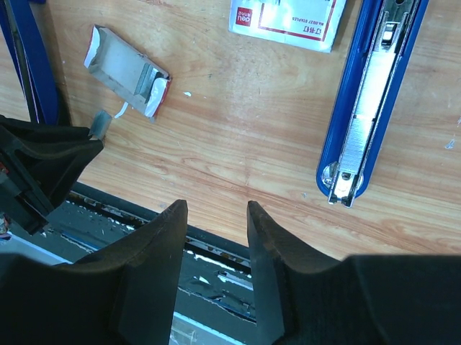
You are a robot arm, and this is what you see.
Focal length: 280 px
[request] hand lined up w/ the white carton located at column 306, row 24 to within 0.04 m?
[reply] no
[request] How far away along the pointing direction is the blue stapler located at column 387, row 23 from the gripper fingertips?
[reply] around 0.066 m
[request] Along the gripper's pointing direction, would the white carton located at column 306, row 24 lie beyond a 0.19 m advance?
[reply] no
[request] What's the horizontal offset of the blue stapler located at column 387, row 23 from the tool tip in this view?
[reply] right 0.087 m
